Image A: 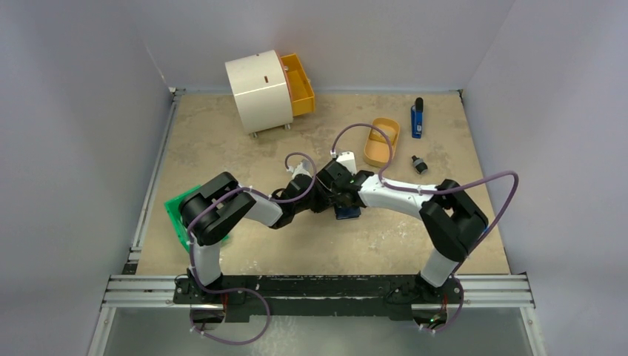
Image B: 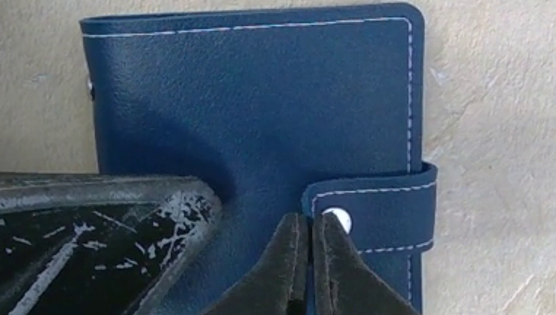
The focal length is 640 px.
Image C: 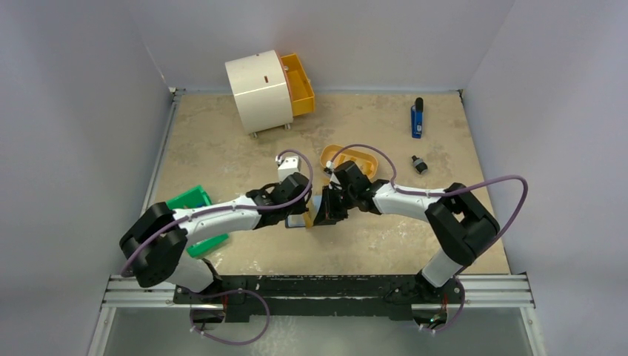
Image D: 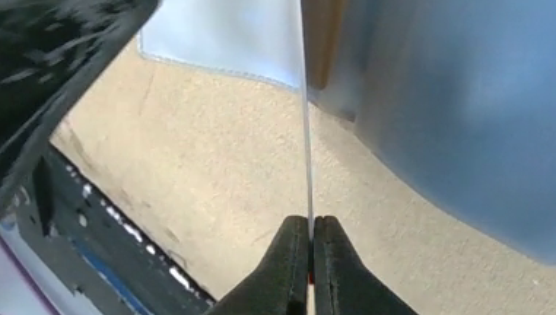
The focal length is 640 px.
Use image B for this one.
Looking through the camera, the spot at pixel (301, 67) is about 14 cm away.
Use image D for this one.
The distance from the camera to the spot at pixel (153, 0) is 11 cm.
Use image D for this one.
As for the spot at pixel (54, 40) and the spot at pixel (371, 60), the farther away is the spot at pixel (371, 60).
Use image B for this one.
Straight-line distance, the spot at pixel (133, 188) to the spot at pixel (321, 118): 5 cm.
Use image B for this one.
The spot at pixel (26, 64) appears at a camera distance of 15 cm.
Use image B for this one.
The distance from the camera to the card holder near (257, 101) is 15 cm.
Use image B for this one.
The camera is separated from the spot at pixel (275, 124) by 15 cm.
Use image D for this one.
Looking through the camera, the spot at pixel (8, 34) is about 10 cm away.
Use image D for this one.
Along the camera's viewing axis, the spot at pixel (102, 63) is 11 cm out.
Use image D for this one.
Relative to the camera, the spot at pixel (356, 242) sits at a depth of 20 cm.
